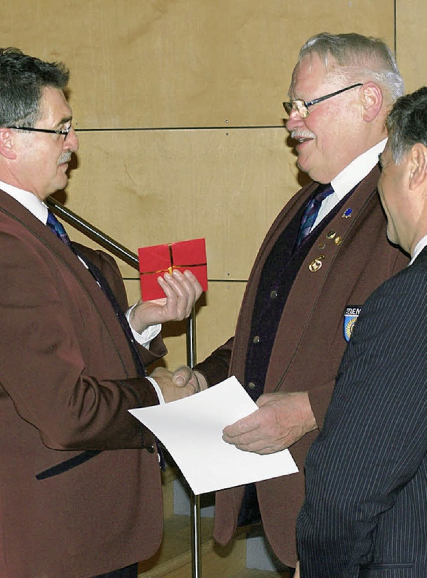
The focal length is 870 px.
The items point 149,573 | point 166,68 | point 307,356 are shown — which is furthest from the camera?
point 166,68

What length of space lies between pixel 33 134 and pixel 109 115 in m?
1.74

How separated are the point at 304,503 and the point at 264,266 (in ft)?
3.58

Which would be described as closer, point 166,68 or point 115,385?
point 115,385

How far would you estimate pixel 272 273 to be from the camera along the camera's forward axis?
2459mm

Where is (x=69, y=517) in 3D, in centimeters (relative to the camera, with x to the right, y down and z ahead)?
(-37, 58, 221)

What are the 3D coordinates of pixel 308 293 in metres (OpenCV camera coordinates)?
(0.24, 0.01, 2.23)

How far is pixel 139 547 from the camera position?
2.34 m

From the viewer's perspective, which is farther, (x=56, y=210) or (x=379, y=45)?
(x=56, y=210)

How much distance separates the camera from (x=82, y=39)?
13.3 feet

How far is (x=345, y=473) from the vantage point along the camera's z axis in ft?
4.57

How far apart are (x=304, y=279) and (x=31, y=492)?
880 mm

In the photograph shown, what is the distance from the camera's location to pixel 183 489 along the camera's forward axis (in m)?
3.79

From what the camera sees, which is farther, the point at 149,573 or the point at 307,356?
the point at 149,573

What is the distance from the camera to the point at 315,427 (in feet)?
7.20

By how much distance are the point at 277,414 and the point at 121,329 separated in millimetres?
520

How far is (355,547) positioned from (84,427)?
0.91 metres

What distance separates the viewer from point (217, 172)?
12.9 ft

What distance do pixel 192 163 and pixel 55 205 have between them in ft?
2.18

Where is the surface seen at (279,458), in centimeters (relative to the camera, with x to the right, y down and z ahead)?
(17, 43, 222)

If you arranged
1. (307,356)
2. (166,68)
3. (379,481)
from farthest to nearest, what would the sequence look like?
1. (166,68)
2. (307,356)
3. (379,481)

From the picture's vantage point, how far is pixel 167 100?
13.0ft

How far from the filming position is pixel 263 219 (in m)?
3.86
